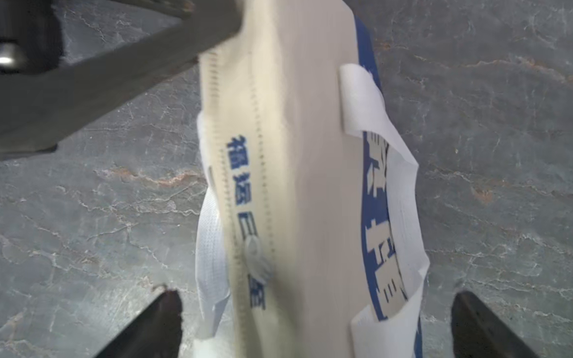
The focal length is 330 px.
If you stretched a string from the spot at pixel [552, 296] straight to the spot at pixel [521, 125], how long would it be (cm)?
Approx. 15.6 cm
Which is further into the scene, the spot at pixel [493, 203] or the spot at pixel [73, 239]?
The spot at pixel [73, 239]
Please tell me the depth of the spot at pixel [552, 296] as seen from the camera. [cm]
Approx. 31.4 cm
